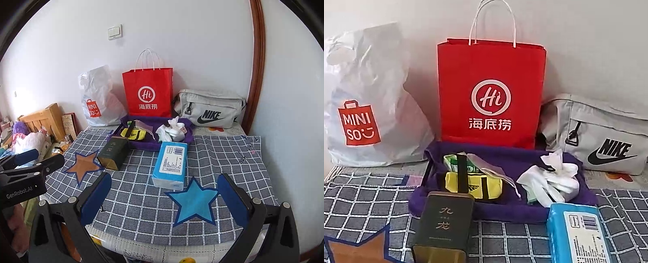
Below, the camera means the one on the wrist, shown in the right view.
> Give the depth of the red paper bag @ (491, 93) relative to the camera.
23.1 in.
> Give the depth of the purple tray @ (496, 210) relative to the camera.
17.8 in.
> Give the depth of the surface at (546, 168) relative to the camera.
20.9 in.
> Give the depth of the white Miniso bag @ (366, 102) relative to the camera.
19.2 in.
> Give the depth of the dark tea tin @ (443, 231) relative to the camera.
14.0 in.
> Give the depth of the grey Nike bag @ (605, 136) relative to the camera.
24.2 in.
